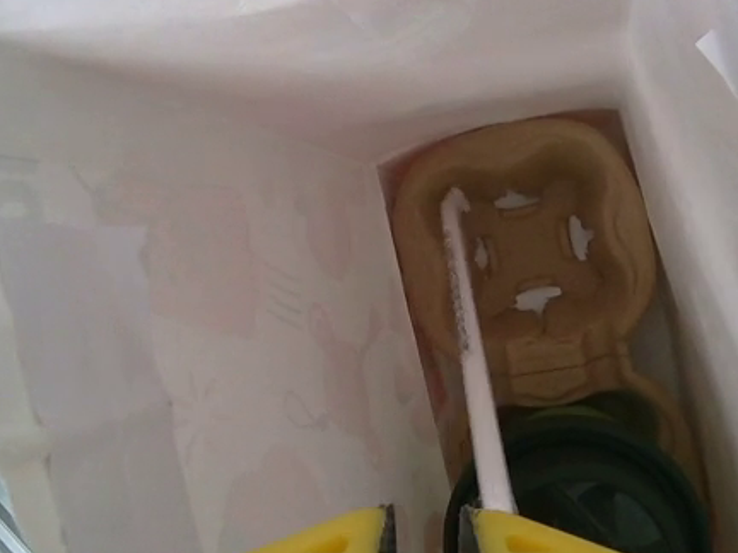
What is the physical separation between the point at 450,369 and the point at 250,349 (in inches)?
6.03

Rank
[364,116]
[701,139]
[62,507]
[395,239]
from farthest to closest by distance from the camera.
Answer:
[395,239]
[364,116]
[701,139]
[62,507]

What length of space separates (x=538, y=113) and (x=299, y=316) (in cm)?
13.8

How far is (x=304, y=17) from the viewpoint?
4.95 inches

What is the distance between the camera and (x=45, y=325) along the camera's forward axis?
0.119m

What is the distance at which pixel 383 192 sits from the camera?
30.3cm

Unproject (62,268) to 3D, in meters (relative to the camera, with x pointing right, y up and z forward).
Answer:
(-0.056, 0.001, 0.127)

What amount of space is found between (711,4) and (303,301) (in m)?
0.144

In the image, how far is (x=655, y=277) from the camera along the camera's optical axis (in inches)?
10.91

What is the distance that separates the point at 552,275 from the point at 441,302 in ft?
0.202

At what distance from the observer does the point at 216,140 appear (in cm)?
17.8

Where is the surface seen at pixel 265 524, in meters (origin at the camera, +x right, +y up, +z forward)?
(-0.026, -0.062, 0.169)

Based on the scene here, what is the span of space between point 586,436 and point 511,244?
133 millimetres

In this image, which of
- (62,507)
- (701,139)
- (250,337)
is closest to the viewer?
(62,507)

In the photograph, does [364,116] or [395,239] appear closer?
[364,116]

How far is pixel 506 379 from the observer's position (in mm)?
293

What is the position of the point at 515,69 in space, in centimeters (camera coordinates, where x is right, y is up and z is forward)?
(4.1, 5.8, 18.7)

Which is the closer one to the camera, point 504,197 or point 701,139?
point 701,139

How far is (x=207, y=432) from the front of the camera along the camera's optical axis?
0.515ft

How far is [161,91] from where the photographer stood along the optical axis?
0.151 m

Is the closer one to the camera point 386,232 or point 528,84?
point 528,84

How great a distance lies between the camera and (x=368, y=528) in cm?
8.1

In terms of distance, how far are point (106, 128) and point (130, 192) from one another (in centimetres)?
1.4
